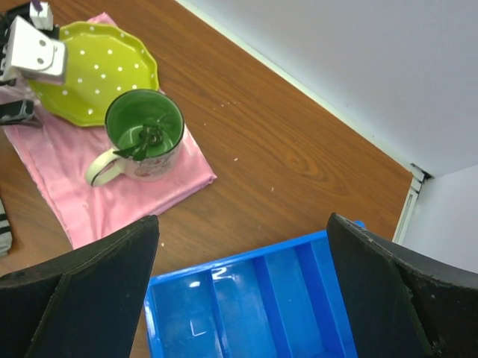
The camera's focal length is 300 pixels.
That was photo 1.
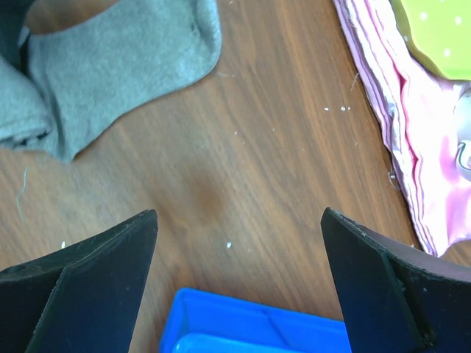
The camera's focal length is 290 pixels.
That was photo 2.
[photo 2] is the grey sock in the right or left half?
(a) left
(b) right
a

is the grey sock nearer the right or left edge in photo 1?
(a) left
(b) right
a

